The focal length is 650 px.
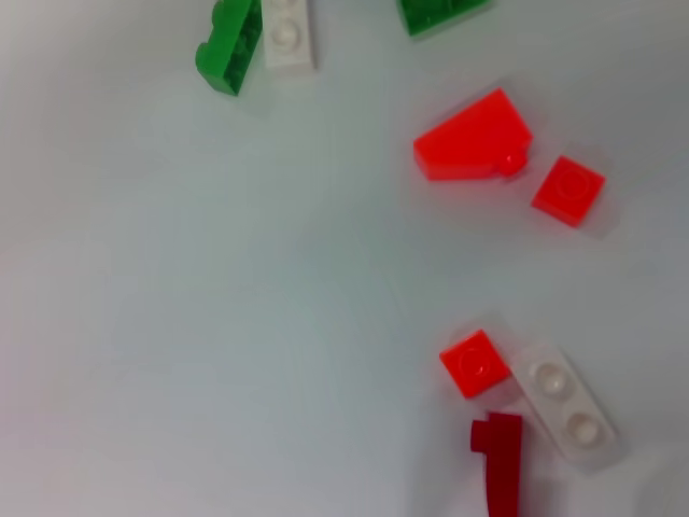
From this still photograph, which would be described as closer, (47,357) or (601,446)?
(601,446)

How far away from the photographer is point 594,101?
0.212 m

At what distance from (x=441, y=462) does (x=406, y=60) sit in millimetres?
132

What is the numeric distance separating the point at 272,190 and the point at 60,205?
7.6cm

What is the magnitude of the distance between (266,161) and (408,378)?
8.8 cm

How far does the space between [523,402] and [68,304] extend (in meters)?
0.154

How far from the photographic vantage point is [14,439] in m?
0.219

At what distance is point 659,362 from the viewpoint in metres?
0.197

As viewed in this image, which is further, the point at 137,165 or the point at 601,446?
the point at 137,165

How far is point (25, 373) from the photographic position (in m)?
0.223

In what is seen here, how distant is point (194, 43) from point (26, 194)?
8.0cm

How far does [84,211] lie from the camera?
230mm

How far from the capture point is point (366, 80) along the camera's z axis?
0.734 ft

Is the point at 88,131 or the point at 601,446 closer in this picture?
the point at 601,446

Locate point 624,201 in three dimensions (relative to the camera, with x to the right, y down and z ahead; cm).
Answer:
(8.6, -1.9, 20.6)

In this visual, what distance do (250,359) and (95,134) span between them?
0.099m

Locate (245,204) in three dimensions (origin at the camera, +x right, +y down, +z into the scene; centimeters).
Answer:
(-3.6, -2.0, 22.2)

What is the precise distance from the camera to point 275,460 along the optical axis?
0.207 metres

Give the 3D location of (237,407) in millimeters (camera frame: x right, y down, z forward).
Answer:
(-37, 47, 211)

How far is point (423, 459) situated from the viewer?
0.659ft

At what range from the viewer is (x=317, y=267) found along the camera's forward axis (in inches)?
8.48
